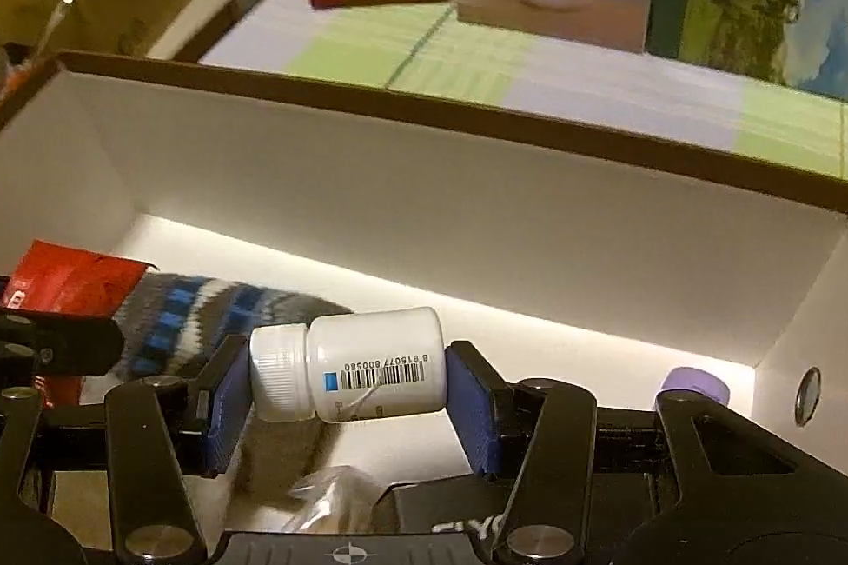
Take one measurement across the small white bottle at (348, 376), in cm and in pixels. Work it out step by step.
True span ≈ 2.3 cm
Opposite edges: (343, 315), (353, 419)
Span in the image = sqrt((353 - 343)^2 + (419 - 315)^2) = 104 px
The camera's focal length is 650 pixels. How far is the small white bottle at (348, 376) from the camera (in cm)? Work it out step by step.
Depth = focal length * true span / span in the image = 650 * 2.3 / 104 = 14.4 cm
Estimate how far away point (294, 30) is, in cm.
45.7
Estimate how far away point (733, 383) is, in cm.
23.1
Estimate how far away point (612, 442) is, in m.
0.08
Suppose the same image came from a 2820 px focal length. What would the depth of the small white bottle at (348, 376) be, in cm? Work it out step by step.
Depth = focal length * true span / span in the image = 2820 * 2.3 / 104 = 62.4 cm
